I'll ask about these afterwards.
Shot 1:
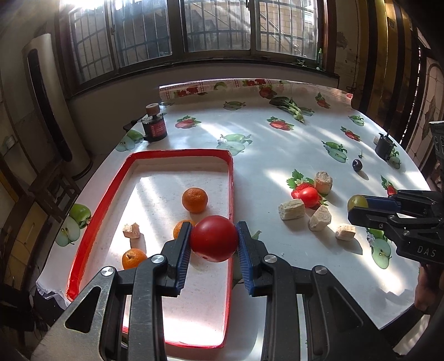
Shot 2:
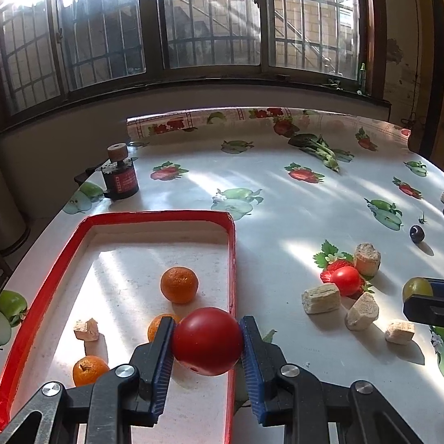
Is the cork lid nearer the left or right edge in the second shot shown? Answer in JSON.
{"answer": "left"}

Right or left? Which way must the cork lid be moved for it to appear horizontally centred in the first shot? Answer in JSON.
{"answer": "right"}

